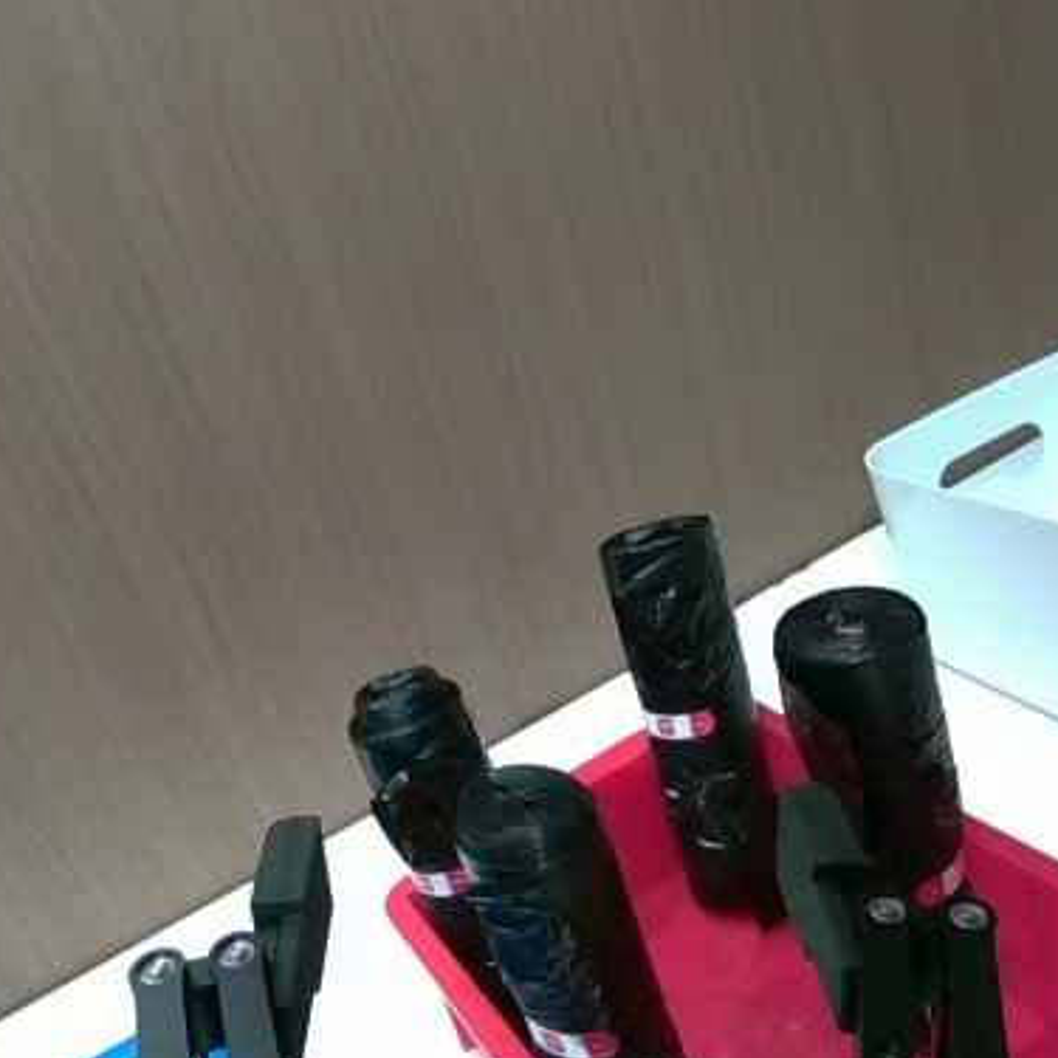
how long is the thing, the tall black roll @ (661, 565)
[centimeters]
16.2
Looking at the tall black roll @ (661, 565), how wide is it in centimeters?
4.3
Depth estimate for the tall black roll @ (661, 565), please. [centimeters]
42.5
